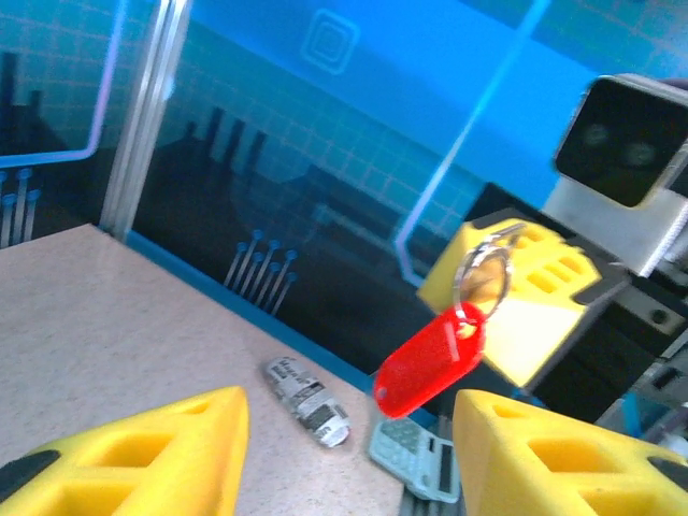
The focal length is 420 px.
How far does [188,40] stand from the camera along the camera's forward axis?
68.8cm

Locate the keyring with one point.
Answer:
[430,360]

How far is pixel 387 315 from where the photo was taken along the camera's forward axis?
74.4cm

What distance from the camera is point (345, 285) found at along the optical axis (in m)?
0.750

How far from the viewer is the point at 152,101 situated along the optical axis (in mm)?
717

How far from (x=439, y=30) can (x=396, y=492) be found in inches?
25.62

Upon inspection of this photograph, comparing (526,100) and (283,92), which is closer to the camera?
(526,100)

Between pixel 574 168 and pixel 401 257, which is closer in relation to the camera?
pixel 574 168

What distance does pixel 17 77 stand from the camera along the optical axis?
52.7 centimetres

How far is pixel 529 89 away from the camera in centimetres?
57.4

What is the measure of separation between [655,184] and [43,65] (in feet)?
2.245

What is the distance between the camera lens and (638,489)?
56 mm

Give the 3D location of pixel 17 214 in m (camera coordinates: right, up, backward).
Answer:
(-0.500, 0.066, -0.634)

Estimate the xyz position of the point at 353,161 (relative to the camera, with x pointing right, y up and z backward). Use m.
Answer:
(0.015, 0.154, -0.676)

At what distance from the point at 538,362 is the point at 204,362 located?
0.576m

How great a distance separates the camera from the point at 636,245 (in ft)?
0.586

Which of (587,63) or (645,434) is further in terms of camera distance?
(645,434)

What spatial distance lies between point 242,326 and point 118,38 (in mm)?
492
